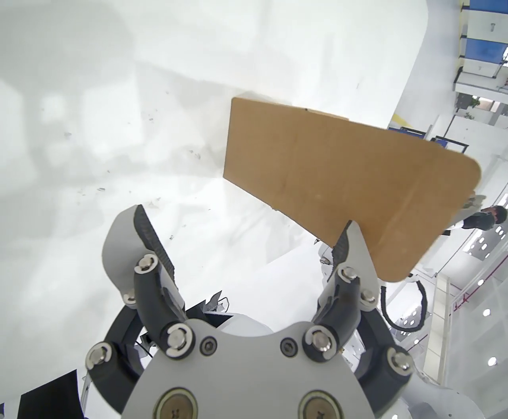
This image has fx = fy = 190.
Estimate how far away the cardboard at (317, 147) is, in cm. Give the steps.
Actual span ≈ 17.5 cm
Endpoints: (239, 97), (443, 230)
Span in the image = √((443 - 239)² + (230 - 97)²) = 244 px
Depth = focal length · actual span / span in the image = 190 · 17.5 / 244 = 13.6 cm
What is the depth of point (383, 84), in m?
0.377
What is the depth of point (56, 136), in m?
0.107
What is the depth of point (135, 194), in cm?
15.7
